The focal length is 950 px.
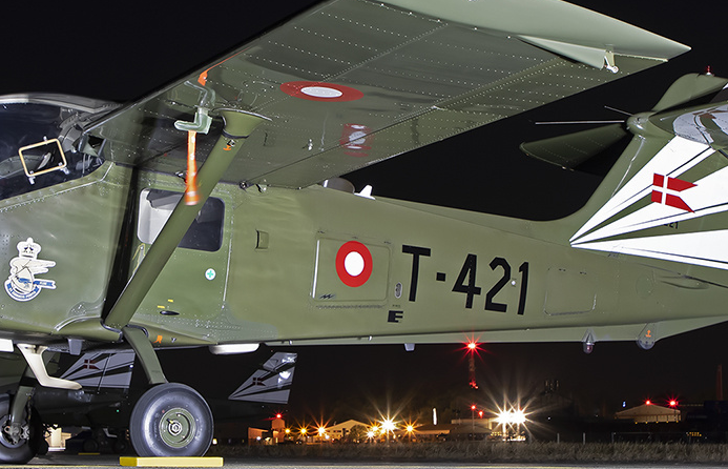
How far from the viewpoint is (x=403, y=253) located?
8.86m

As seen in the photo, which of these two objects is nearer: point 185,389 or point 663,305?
point 185,389

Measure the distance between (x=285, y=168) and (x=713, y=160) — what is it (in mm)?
5745

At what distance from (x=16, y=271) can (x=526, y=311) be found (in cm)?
501

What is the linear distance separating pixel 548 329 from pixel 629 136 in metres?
2.81

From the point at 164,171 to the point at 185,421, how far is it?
2096 millimetres

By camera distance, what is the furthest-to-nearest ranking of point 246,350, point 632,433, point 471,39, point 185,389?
point 632,433 → point 246,350 → point 185,389 → point 471,39

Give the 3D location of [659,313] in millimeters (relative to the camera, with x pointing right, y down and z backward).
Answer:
(3167, 863, -10767)

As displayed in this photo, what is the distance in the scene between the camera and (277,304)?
8.25 metres

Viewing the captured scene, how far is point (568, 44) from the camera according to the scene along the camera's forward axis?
18.7 ft

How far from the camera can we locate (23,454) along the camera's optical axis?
9137 millimetres

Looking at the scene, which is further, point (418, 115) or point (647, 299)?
point (647, 299)

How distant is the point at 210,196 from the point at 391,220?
1853 mm

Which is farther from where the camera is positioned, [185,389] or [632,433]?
[632,433]

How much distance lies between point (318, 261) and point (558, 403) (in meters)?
68.4

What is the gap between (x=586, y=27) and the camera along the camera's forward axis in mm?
5504

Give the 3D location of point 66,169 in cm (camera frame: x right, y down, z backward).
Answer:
(-233, -51, -728)

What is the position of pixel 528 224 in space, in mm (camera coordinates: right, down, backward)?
(1672, -101, -10061)

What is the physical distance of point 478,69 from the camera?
20.8 ft

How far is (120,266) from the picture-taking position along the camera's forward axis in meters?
7.49

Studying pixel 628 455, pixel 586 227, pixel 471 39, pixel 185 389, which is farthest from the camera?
pixel 628 455

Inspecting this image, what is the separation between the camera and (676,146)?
1144 cm

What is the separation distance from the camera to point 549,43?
564 centimetres
